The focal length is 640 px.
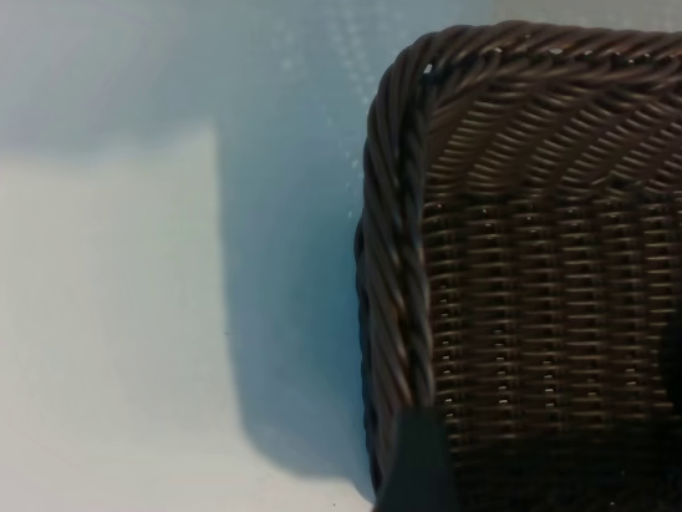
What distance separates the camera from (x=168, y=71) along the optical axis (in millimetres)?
213

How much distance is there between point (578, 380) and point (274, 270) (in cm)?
11.8

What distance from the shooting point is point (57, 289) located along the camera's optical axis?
0.653 ft

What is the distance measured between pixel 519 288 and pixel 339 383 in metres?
0.073

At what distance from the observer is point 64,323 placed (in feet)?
0.654

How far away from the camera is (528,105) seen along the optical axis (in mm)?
183

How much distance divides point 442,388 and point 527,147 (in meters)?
0.086

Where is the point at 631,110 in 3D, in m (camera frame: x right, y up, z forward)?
(0.087, 0.044, 0.193)

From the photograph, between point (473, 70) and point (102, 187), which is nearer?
point (473, 70)

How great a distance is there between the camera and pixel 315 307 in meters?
0.227

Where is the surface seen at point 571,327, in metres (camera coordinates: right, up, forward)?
(0.084, -0.026, 0.238)

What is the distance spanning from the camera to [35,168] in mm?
198

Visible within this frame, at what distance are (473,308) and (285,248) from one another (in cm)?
6.9

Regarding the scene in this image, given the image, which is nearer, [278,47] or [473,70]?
[473,70]

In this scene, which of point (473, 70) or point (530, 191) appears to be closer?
point (473, 70)

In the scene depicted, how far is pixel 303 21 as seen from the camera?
0.229 meters

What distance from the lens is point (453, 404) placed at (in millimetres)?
226

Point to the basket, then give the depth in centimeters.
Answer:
[395, 262], 15.9 centimeters
